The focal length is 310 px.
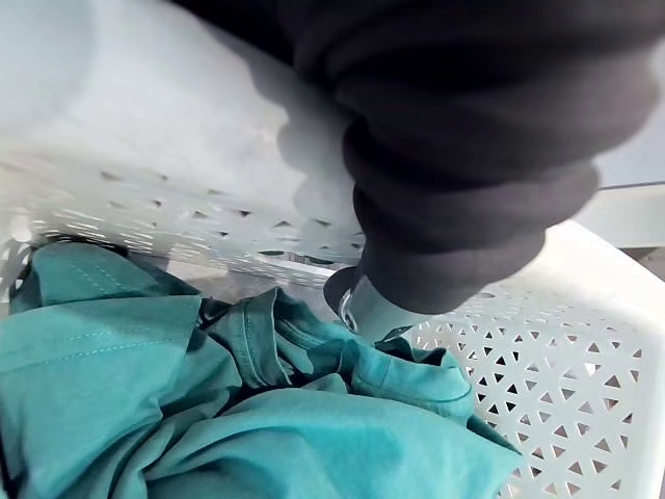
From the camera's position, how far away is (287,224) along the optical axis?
0.284 ft

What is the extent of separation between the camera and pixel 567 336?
17.8cm

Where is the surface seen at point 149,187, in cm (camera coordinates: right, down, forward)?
(-4.4, -1.7, 7.3)

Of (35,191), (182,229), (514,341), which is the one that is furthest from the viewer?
(514,341)

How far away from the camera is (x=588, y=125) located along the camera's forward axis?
4.4 centimetres

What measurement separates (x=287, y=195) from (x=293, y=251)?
0.058m

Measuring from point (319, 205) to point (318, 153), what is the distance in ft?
0.041

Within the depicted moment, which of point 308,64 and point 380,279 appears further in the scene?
point 380,279

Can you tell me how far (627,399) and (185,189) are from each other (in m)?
0.207

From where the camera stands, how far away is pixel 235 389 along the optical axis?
0.131 metres

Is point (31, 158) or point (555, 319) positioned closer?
point (31, 158)

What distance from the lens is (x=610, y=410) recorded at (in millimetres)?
154

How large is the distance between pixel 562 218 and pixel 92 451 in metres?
0.137

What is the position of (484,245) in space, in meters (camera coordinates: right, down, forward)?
(0.028, -0.003, 0.062)

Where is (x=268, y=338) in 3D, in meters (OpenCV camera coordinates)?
(-0.034, 0.037, 0.148)

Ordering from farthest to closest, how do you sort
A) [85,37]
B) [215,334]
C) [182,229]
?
[215,334], [182,229], [85,37]

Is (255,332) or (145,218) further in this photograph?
(255,332)

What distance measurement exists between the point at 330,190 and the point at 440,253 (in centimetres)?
2.7

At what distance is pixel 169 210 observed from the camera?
3.55 inches

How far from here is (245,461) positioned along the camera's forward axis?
0.102 meters

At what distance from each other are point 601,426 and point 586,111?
0.179 meters

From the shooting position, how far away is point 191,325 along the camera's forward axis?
0.126 meters

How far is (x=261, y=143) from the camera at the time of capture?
5.9 cm
